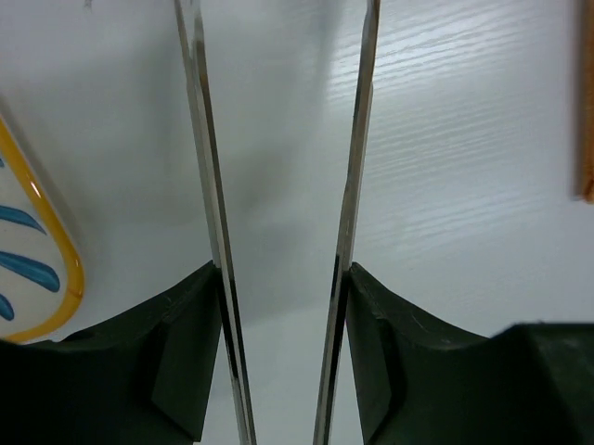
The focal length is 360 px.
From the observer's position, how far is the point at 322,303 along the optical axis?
0.219m

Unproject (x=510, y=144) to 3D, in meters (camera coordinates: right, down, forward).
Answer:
(0.111, -0.042, 0.190)

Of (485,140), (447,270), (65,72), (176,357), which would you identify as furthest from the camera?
(447,270)

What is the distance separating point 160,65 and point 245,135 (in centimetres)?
5.0

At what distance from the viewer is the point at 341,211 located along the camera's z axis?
0.650 ft

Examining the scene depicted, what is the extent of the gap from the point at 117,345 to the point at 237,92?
0.450 feet

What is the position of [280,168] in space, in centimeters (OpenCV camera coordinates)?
(-1.0, -2.8, 18.8)

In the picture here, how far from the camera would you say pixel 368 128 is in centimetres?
18.3

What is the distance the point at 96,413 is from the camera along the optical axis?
6.0cm

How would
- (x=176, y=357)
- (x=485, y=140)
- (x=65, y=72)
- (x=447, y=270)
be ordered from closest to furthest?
(x=176, y=357) < (x=65, y=72) < (x=485, y=140) < (x=447, y=270)

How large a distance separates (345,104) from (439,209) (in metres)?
0.079

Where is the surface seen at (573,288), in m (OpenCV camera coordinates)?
(0.172, 0.042, 0.227)

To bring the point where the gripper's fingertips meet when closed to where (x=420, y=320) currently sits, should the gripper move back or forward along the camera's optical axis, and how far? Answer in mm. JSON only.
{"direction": "back", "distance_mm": 65}

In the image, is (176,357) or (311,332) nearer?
(176,357)

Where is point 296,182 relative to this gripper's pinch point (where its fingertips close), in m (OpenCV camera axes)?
(0.005, -0.040, 0.042)

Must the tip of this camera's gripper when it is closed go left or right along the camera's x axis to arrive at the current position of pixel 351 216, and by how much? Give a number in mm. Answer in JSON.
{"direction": "right", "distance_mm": 35}

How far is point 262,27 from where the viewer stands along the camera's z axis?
0.537 ft

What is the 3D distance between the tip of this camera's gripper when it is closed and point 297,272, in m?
0.062

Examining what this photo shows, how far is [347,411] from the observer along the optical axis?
0.254m

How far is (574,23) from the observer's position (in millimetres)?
171

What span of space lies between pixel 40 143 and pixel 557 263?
0.294m

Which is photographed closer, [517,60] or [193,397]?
[193,397]

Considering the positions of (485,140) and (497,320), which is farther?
(497,320)

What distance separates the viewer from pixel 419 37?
0.554ft

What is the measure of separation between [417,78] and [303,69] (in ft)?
0.181

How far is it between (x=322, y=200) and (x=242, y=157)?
4.8 centimetres

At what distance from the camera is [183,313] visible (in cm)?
9.7
